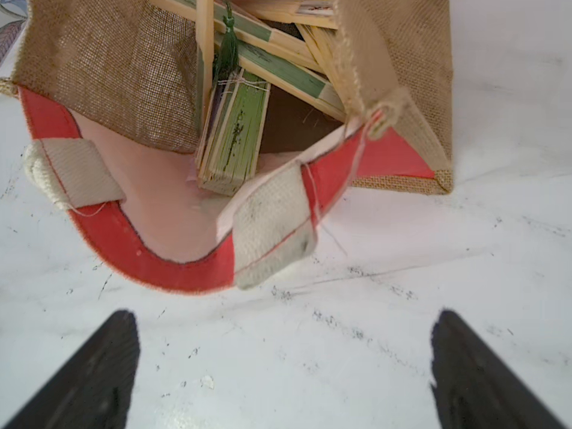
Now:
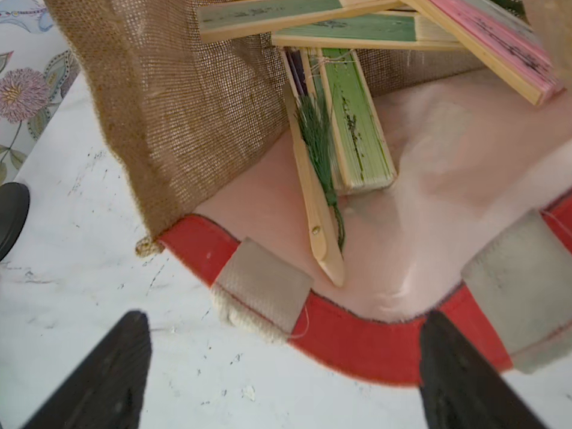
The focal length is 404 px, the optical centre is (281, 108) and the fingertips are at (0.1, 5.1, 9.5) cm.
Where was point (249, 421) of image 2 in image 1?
[209, 407]
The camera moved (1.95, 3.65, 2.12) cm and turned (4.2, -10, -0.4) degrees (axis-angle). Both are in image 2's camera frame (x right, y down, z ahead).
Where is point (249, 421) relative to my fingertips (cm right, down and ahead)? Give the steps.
Match in image 1: (209, 407)
Lens distortion: small, but non-square pixels can throw off triangulation
Depth ≈ 29.7 cm
Right of the camera ≈ -2.3 cm
Down from the camera ≈ 21.5 cm
Offset = (right, down, depth) - fingertips = (-2.3, 21.5, 29.7) - (0.1, 5.1, 9.5) = (-2.4, 16.4, 20.2) cm
If I closed now, would that point be between the fingertips? no
